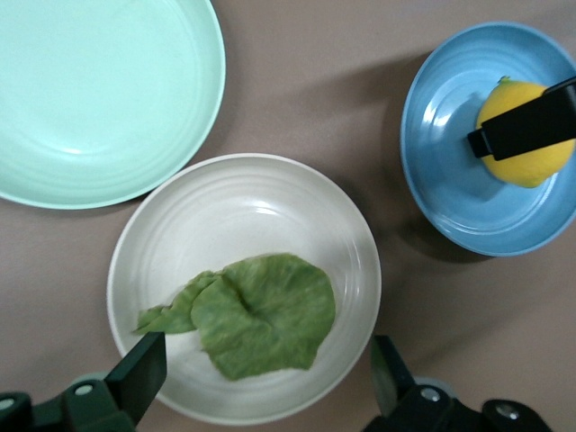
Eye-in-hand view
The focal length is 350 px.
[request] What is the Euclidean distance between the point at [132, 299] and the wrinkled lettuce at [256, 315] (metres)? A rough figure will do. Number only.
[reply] 0.09
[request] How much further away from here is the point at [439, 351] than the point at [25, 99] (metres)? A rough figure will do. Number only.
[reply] 0.08
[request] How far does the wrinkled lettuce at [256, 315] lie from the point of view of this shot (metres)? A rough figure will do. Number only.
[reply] 0.26
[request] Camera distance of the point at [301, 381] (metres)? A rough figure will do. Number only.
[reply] 0.28
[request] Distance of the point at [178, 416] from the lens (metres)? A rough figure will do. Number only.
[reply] 0.27
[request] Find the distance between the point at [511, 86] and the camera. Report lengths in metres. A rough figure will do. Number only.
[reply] 0.26
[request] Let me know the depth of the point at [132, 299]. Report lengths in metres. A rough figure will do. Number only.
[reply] 0.25
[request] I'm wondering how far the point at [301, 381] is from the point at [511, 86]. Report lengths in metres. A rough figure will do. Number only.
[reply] 0.28
